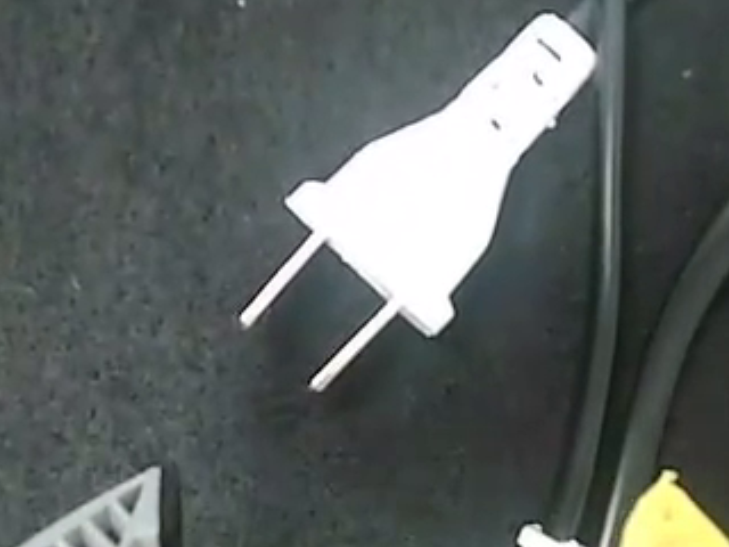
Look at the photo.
<question>What's the distance to the white two-prong plug @ (420,219) from the camera position?
1) 8.7 cm
2) 12.4 cm
3) 17.7 cm</question>
<answer>2</answer>
<question>Is pixel (208,504) nearer the camera than pixel (80,532) is?
1) Yes
2) No</question>
<answer>2</answer>
<question>The white two-prong plug @ (420,219) is how far from pixel (1,192)?
1) 3.6 cm
2) 5.4 cm</question>
<answer>2</answer>
<question>What is the distance between pixel (208,504) and pixel (511,523), measured point to point?
1) 6.1 cm
2) 4.1 cm
3) 8.9 cm
4) 2.8 cm</question>
<answer>2</answer>
<question>How far does pixel (477,349) lie from the point of view of this shot?
1) 13.9 cm
2) 28.6 cm</question>
<answer>1</answer>
<question>What depth would a depth sensor at the camera report for pixel (411,87)?
1) 13.3 cm
2) 3.1 cm
3) 8.2 cm
4) 5.1 cm</question>
<answer>1</answer>
<question>Guess how far pixel (463,399) is from the lens.
1) 46.3 cm
2) 31.0 cm
3) 20.8 cm
4) 14.0 cm</question>
<answer>4</answer>
<question>What's the z-distance of pixel (1,192) from the camera?
1) 6.7 cm
2) 3.5 cm
3) 25.4 cm
4) 13.1 cm</question>
<answer>4</answer>
